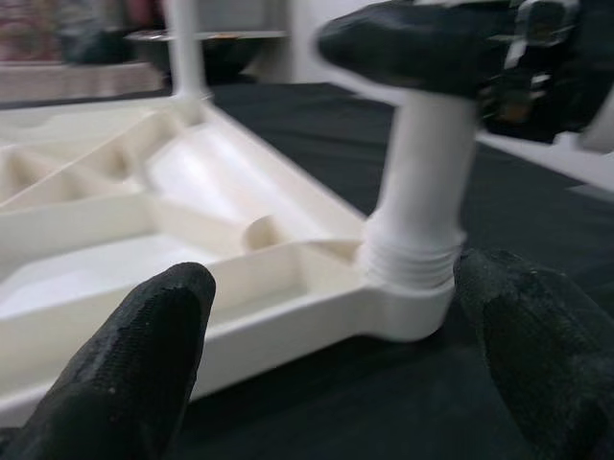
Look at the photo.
Input: If you stretched a string from the spot at 353,104 straight to the spot at 467,142, how long would it be? Reply in plain English.
Output: Taking depth into account, the spot at 353,104 and the spot at 467,142 are 64.9 cm apart.
Input: How far off is the spot at 418,326 from the spot at 595,329? Reply in plain English.
Output: The spot at 595,329 and the spot at 418,326 are 14.5 cm apart.
Input: Tell me: the spot at 467,142 or the spot at 353,104, which is nearer the camera? Reply in plain English.
Output: Of the two, the spot at 467,142 and the spot at 353,104, the one nearest the camera is the spot at 467,142.
Input: how about the spot at 569,82, is it farther than 6.6 cm from the camera
Output: yes
Input: How far does the camera sit from the spot at 418,326? Reply in plain English.
Output: The spot at 418,326 has a depth from the camera of 20.4 cm.
Input: Check whether the distance from the camera to the spot at 595,329 is below 3.3 cm.
Output: no
Input: What's the depth to the spot at 515,394? Reply in plain English.
Output: Looking through the camera, the spot at 515,394 is about 7.4 cm away.
